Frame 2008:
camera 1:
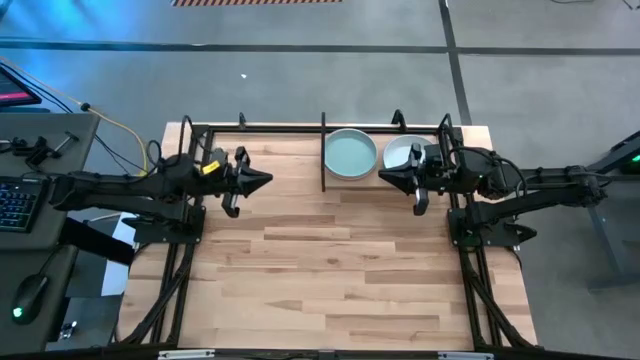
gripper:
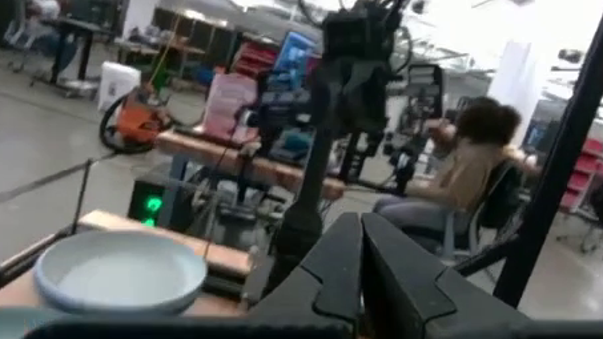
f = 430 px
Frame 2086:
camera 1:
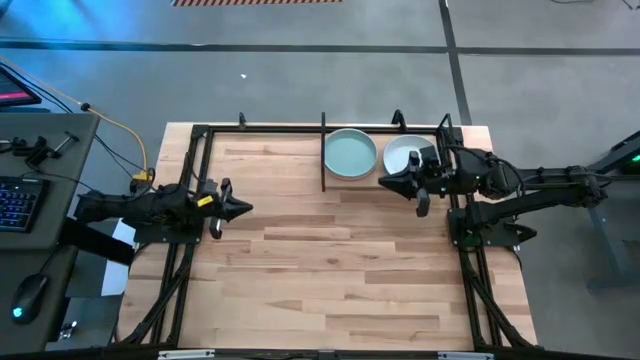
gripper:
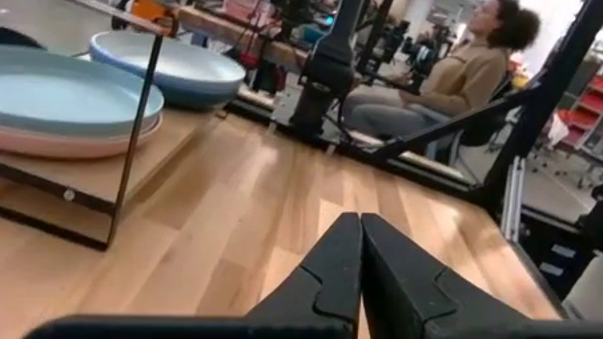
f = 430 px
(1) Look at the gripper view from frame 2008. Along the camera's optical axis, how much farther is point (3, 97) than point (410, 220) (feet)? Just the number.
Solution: 8.7
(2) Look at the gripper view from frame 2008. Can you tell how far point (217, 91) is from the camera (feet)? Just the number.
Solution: 6.9
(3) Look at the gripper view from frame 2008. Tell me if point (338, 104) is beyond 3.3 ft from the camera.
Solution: No.
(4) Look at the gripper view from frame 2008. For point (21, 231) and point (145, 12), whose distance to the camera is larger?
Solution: point (145, 12)
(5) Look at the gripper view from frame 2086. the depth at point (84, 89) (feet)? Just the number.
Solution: 1.5
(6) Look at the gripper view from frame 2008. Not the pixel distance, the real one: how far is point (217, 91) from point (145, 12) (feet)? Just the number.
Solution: 13.1
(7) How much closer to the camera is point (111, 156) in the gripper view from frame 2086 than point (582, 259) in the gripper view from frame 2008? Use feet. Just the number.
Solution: 15.3
